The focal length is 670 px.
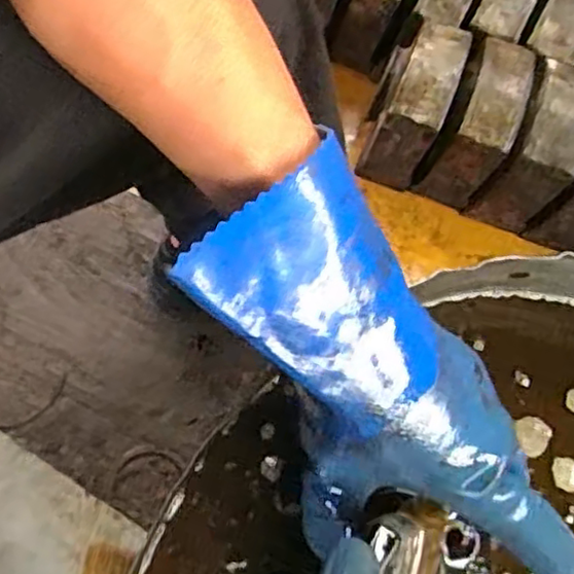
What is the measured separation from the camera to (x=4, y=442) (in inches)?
28.99

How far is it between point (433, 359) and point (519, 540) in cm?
9.8

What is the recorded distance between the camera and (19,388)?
2.506ft

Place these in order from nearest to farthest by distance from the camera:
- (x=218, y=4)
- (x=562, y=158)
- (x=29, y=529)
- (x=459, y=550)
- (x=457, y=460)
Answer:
(x=218, y=4)
(x=457, y=460)
(x=459, y=550)
(x=29, y=529)
(x=562, y=158)

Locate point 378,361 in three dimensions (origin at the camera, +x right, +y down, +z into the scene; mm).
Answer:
(38, 31, 306)

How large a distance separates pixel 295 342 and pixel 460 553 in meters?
0.167

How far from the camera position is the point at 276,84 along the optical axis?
0.977 feet

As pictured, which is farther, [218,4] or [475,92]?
[475,92]

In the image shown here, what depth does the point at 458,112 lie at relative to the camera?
79.9 cm

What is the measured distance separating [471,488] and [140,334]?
0.545 m

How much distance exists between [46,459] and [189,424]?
0.531 feet

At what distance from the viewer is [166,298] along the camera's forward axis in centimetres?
83.3

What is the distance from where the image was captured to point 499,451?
1.123 feet

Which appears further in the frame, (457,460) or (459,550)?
(459,550)

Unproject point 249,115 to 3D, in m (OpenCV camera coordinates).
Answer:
(-0.016, -0.075, 0.289)

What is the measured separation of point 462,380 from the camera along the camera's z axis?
0.337 metres

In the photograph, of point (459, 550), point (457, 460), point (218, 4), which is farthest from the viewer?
point (459, 550)

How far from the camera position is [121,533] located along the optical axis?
28.53 inches

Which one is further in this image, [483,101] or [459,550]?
[483,101]

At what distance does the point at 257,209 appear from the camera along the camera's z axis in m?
0.284

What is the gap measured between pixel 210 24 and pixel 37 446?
0.601m

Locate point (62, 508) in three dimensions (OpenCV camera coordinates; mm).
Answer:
(-240, 233, 724)
